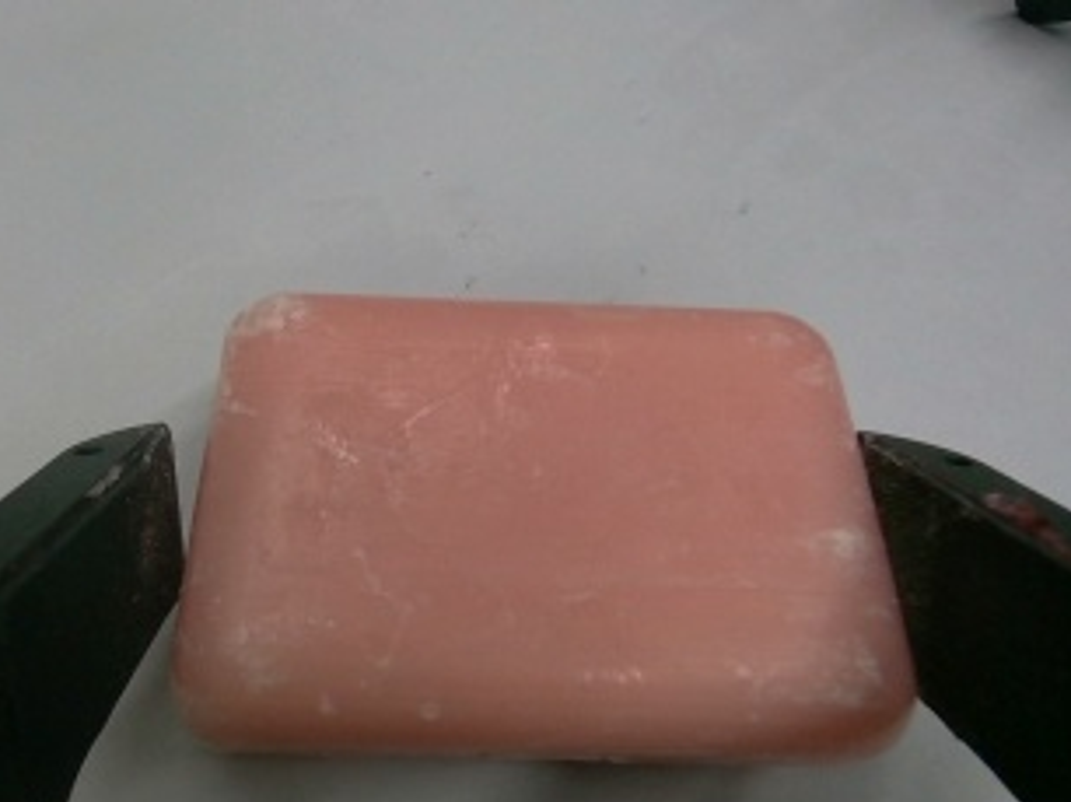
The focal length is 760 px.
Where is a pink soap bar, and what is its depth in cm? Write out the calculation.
Location: (537, 558)
Endpoints: (197, 520), (879, 538)
Apparent span = sqrt((879 - 197)^2 + (538 - 520)^2) = 682 px
True span ≈ 6.6 cm
Depth = focal length * true span / apparent span = 760 * 6.6 / 682 = 7.4 cm
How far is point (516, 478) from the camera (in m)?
0.074
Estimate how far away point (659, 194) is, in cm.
14.0
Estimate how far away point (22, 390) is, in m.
0.118
